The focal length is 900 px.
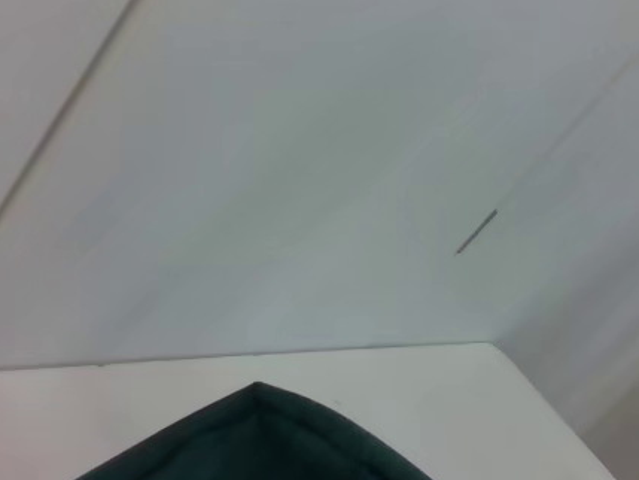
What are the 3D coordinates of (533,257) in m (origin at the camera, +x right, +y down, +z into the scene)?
(0.179, 0.014, 0.756)

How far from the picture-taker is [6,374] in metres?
0.435

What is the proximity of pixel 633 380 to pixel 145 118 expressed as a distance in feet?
4.513

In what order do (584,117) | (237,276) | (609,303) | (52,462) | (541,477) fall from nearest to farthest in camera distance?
(52,462) < (237,276) < (584,117) < (541,477) < (609,303)

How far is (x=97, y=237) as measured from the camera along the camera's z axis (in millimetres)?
397

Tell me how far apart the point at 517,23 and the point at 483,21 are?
29 mm

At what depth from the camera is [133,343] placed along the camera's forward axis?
0.486m

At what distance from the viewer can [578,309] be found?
97.6 centimetres

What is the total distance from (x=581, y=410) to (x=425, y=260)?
962 millimetres

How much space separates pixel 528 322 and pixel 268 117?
1.854 feet

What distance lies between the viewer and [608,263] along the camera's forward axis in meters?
0.903

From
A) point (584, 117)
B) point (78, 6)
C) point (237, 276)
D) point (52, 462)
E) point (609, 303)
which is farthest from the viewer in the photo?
point (609, 303)

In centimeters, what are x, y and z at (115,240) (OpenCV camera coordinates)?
(-9.1, 0.0, 40.7)

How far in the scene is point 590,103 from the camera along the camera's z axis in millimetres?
586

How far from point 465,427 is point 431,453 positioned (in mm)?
76

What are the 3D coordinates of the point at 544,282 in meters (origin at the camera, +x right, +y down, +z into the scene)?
(0.206, 0.039, 0.828)

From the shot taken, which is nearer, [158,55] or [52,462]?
[158,55]

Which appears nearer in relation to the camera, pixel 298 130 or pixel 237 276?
pixel 298 130

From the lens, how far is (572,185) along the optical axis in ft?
2.235

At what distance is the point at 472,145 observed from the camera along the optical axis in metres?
0.534

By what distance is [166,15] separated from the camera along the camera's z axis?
1.058ft

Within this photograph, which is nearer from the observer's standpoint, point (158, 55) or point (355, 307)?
point (158, 55)

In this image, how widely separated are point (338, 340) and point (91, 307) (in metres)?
0.248
